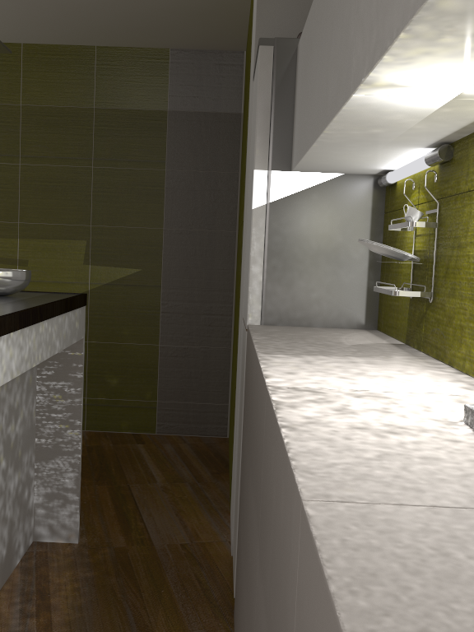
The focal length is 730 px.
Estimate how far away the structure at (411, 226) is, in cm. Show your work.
Endpoints: (429, 168), (407, 297)
True size ≈ 36.3 cm
Size in the image = √((429 − 407)² + (297 − 168)²) = 131 px
Distance = focal length × true size / size in the image = 730 × 36.3 / 131 = 202.3 cm
